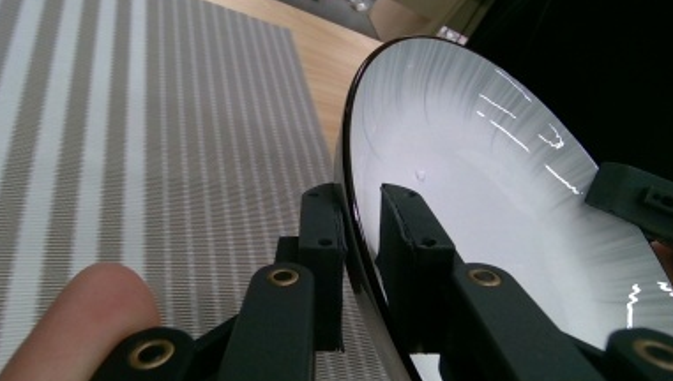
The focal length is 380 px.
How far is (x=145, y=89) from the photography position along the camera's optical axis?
0.270 m

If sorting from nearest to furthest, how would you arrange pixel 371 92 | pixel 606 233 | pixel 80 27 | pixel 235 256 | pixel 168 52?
pixel 371 92
pixel 606 233
pixel 235 256
pixel 80 27
pixel 168 52

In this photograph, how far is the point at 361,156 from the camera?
15.9cm

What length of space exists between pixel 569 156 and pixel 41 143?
0.959 feet

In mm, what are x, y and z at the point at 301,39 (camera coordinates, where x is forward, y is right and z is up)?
(431, -40, 170)

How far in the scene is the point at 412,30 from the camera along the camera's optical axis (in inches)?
82.39

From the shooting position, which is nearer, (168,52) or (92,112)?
(92,112)

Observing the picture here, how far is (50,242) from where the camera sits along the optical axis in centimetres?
18.3

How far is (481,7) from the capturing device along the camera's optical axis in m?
1.857

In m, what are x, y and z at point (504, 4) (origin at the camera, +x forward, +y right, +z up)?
(1.477, 0.636, 0.708)

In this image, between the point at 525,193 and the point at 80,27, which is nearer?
the point at 525,193

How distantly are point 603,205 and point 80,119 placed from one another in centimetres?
29.4

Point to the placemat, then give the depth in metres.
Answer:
(128, 143), 0.238 metres

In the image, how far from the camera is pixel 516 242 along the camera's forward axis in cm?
19.6

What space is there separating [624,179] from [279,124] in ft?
0.787

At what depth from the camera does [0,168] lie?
19.0 centimetres

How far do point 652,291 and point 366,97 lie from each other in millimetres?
166

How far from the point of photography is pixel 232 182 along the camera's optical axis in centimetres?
26.5
